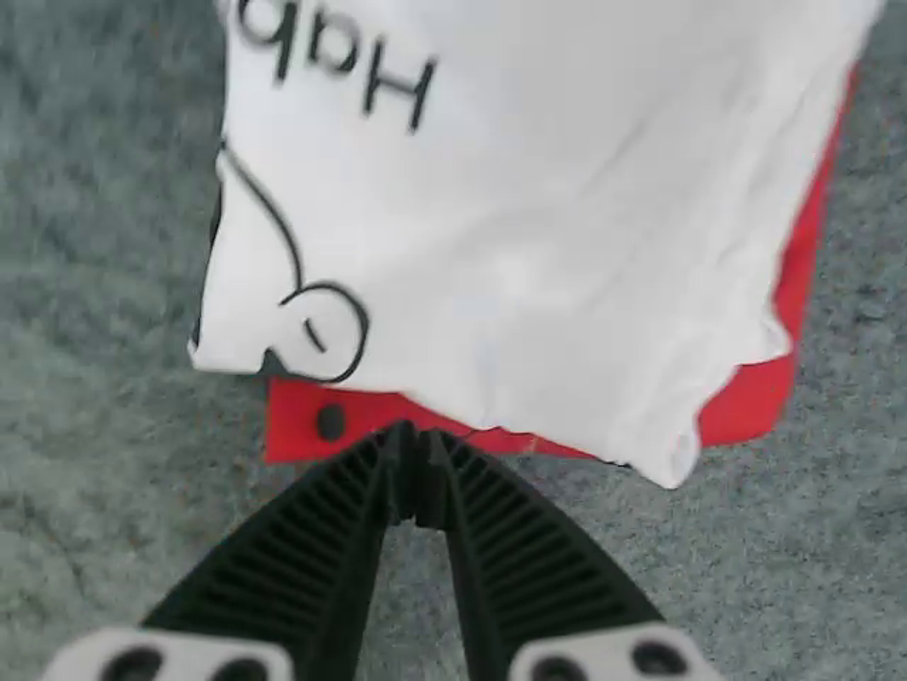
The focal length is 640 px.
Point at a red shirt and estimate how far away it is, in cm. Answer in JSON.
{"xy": [737, 405], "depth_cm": 19.7}
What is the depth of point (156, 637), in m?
0.07
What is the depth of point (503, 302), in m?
0.17
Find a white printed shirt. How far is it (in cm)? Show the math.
Location: (539, 213)
Edge pixels: (218, 206), (815, 247)
Span in pixels = √((815 − 218)² + (247 − 206)²) = 598 px
Real span ≈ 17.0 cm
Distance from the camera = focal length × real span ÷ span in pixels = 640 × 17.0 ÷ 598 = 18.2 cm
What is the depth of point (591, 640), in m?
0.07
